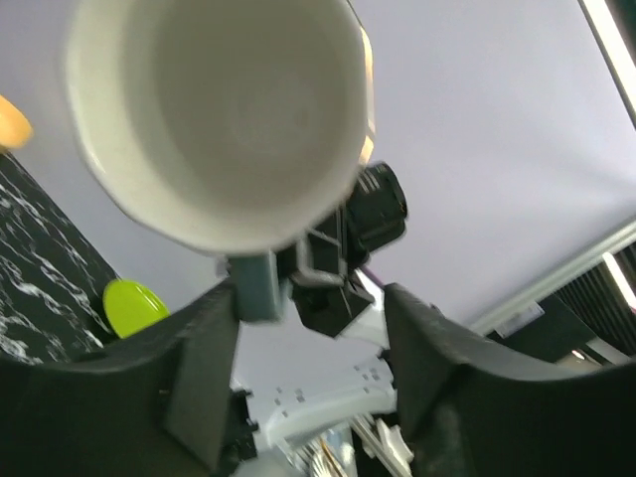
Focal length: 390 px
Q: Which is more close to camera, pixel (230, 332) or pixel (616, 49)?
A: Pixel (230, 332)
Q: Based on this photo, what's the distance between pixel (230, 332) and pixel (242, 298)? Answer in cm.
A: 1.7 cm
Q: Is pixel (29, 288) farther from the camera than pixel (588, 186), or is it the other way around?
A: Pixel (588, 186)
